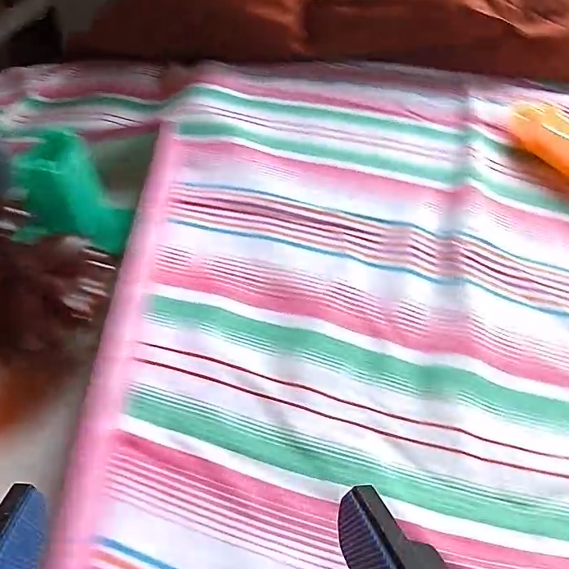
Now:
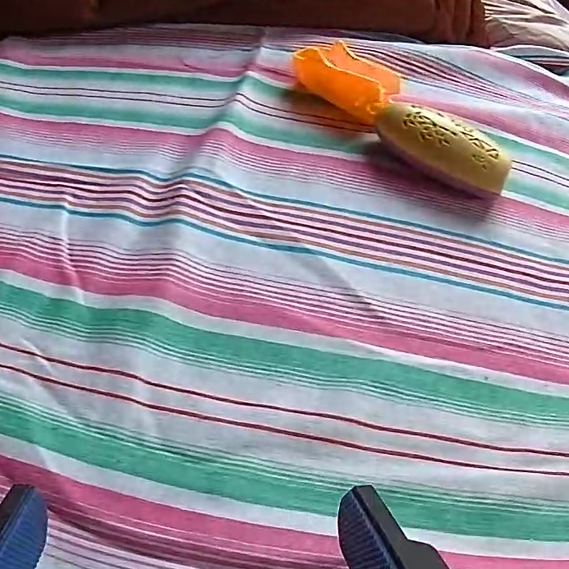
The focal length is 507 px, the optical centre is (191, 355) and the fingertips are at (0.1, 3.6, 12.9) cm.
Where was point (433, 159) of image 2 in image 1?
out of view
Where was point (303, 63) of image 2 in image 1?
[524, 123]
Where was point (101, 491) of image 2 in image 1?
[454, 537]
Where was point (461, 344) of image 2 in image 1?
out of view
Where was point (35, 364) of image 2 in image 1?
[374, 418]
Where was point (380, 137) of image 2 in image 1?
out of view
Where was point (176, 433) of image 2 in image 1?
[509, 484]
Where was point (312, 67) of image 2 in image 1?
[532, 128]
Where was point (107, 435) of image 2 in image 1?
[455, 488]
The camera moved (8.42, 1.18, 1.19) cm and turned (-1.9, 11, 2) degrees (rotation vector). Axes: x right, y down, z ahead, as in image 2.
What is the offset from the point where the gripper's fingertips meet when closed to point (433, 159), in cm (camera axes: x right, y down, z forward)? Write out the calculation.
Same point in image 1: out of view, so can't triangulate
Estimated depth ≈ 20.6 cm
Right of the camera ≈ 11.4 cm
Down from the camera ≈ -9.2 cm
From the fingertips = (right, down, depth) - fingertips = (11.4, -9.2, 20.6) - (0.1, 3.6, 12.9) = (11.3, -12.8, 7.7) cm
Between the fingers? no
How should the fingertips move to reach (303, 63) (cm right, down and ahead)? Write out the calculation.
Same point in image 1: (524, 123)
Lens distortion: too large to triangulate
Estimated depth ≈ 25.2 cm
Right of the camera ≈ 6.5 cm
Down from the camera ≈ -16.9 cm
From the fingertips = (right, down, depth) - fingertips = (6.5, -16.9, 25.2) - (0.1, 3.6, 12.9) = (6.4, -20.5, 12.3) cm
Between the fingers? no
